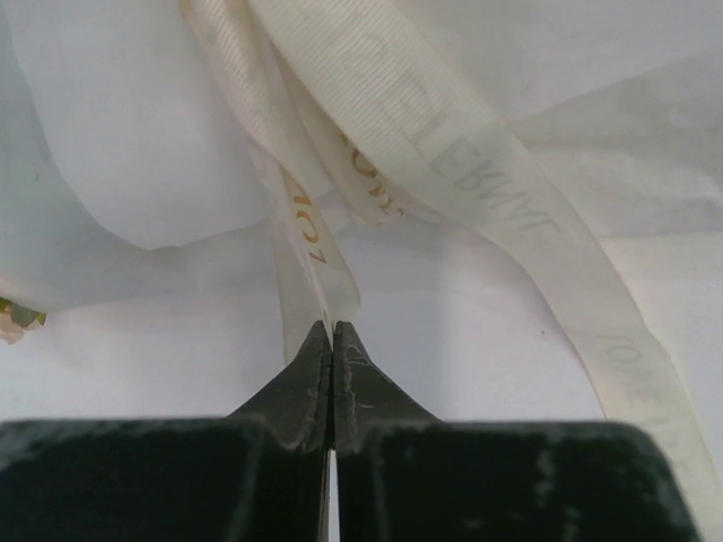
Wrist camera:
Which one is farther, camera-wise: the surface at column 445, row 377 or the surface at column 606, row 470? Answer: The farther one is the surface at column 445, row 377.
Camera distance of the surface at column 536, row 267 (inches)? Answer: Approximately 6.0 inches.
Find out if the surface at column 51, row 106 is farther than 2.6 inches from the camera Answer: yes
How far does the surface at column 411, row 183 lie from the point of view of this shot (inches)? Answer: About 4.8 inches from the camera.
